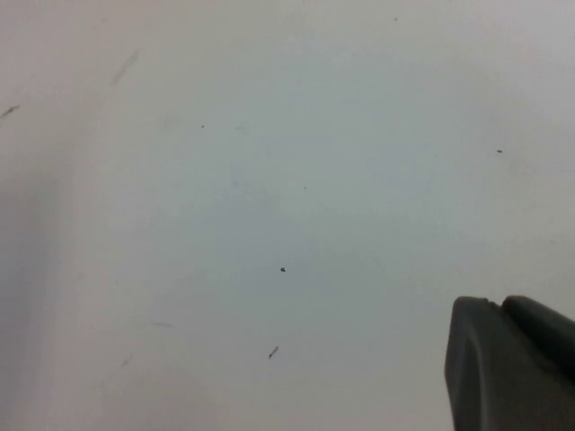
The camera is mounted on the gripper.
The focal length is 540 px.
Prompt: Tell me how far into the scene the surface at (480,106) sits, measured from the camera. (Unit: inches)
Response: 15.5 inches

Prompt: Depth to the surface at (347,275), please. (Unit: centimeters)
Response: 31.0 centimeters

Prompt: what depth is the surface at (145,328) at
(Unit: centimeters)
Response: 30.2 centimeters

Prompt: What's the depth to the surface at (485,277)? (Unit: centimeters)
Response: 29.4 centimeters

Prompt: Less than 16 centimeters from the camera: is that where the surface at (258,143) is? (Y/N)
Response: N

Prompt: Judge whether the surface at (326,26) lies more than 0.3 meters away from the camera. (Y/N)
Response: Y

